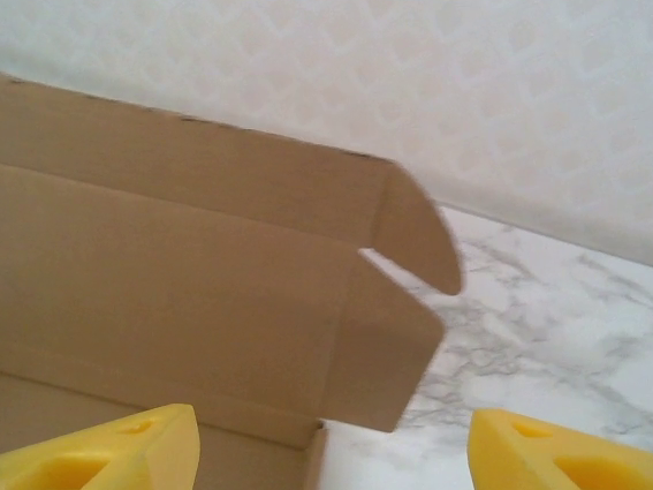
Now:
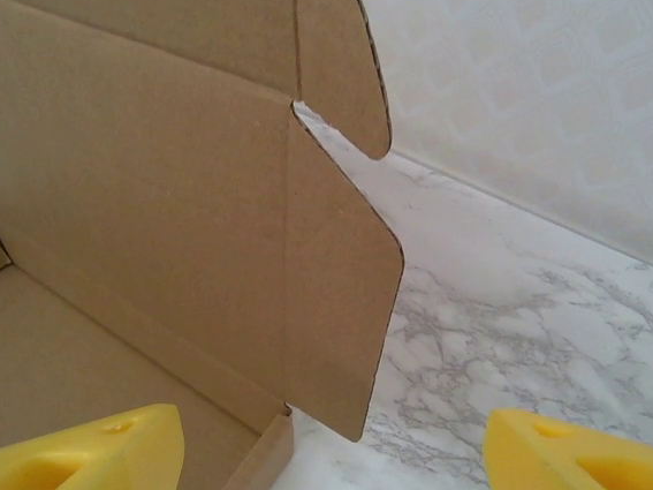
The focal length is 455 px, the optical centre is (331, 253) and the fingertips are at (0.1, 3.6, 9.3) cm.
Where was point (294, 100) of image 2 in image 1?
[364, 248]
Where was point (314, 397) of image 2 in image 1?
[356, 412]
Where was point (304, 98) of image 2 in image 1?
[375, 247]
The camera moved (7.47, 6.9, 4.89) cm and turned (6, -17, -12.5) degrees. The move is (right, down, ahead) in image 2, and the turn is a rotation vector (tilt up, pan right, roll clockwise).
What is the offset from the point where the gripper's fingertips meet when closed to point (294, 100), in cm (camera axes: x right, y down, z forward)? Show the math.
Same point in image 1: (364, 248)
Lens distortion: small
Corrected for the turn = (364, 248) rotated by (-6, 17, 12.5) degrees = (501, 320)
Disparity in y = 320 − 100 = 220 px
Pixels from centre = 320 − 253 = 67 px
Depth = (focal length × move down − pixels from centre × move ahead) / disparity = (455 × 6.9 − 67 × 4.89) / 220 = (3139.5 − 327.63) / 220 = 2811.87 / 220 = 12.8 cm
Right of the camera = (x − centre x) × depth / focal length = (294 − 331) × 12.8 / 455 = -1.0 cm
Down from the camera = (y − centre y) × depth / focal length = (100 − 253) × 12.8 / 455 = -4.3 cm
From the fingertips = (right, down, depth) − fingertips = (-1.0, -4.3, 12.8) − (0.1, 3.6, 9.3) = (-1.1, -7.9, 3.5) cm
Would closing now pinch that exact spot? no
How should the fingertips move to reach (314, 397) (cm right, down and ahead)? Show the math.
Same point in image 1: (356, 412)
Lens distortion: small
Corrected for the turn = (356, 412) rotated by (-6, 17, 12.5) degrees = (456, 495)
Disparity in x = 456 − 314 = 142 px
Pixels from centre = 456 − 331 = 125 px
Depth = (focal length × move right − pixels from centre × move ahead) / disparity = (455 × 7.47 − 125 × 4.89) / 142 = (3398.85 − 611.25) / 142 = 2787.6 / 142 = 19.6 cm
Right of the camera = (x − centre x) × depth / focal length = (314 − 331) × 19.6 / 455 = -0.7 cm
Down from the camera = (y − centre y) × depth / focal length = (397 − 253) × 19.6 / 455 = 6.2 cm
From the fingertips = (right, down, depth) − fingertips = (-0.7, 6.2, 19.6) − (0.1, 3.6, 9.3) = (-0.8, 2.6, 10.3) cm
Would closing now pinch that exact spot? no
